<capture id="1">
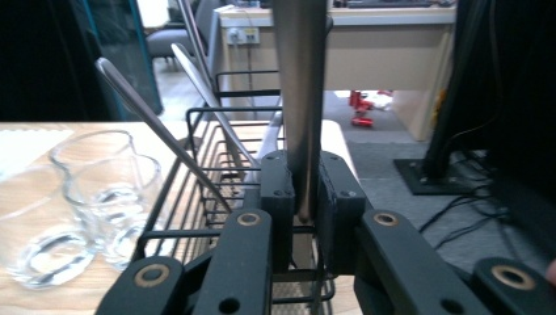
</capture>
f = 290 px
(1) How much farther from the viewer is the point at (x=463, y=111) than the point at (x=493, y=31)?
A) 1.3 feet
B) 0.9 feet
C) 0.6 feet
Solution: C) 0.6 feet
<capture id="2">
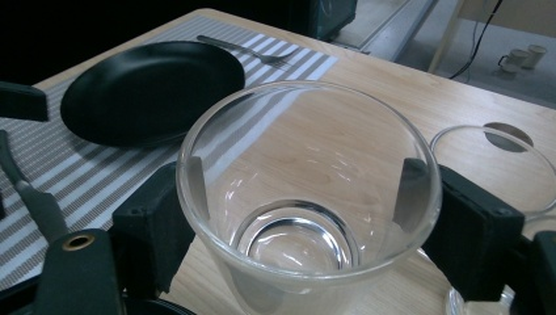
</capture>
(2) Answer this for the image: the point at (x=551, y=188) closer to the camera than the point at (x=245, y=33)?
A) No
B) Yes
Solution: B) Yes
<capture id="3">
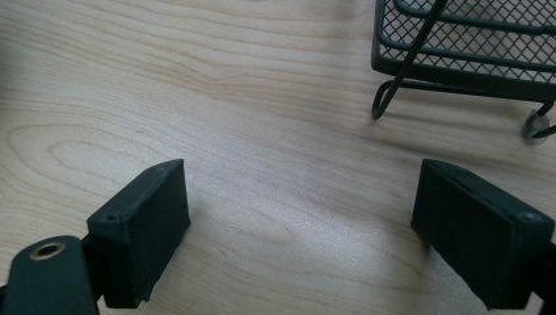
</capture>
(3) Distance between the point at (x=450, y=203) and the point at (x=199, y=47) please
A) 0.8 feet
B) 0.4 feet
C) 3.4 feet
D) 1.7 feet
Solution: B) 0.4 feet
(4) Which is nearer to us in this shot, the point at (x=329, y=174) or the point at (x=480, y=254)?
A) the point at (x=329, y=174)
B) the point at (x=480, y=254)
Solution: B) the point at (x=480, y=254)
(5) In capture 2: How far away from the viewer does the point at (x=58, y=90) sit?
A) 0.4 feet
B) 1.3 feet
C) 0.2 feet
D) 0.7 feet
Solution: B) 1.3 feet
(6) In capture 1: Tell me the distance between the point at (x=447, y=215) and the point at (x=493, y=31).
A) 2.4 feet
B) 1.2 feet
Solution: A) 2.4 feet
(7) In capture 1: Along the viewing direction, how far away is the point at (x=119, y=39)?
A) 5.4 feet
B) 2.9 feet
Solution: A) 5.4 feet
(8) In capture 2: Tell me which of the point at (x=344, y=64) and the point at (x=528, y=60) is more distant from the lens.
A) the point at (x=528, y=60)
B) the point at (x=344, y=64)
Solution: A) the point at (x=528, y=60)
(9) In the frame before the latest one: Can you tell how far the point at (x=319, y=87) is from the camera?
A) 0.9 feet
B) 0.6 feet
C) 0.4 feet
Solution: C) 0.4 feet
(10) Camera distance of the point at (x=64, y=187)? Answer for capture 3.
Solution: 0.4 feet.
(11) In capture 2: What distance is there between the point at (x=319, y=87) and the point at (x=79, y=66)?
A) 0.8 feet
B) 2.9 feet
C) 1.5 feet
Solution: C) 1.5 feet
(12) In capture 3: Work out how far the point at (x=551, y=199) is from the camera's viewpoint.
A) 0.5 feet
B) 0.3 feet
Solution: B) 0.3 feet
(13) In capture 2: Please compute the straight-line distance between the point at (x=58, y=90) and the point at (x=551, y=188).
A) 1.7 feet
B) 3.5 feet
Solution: A) 1.7 feet
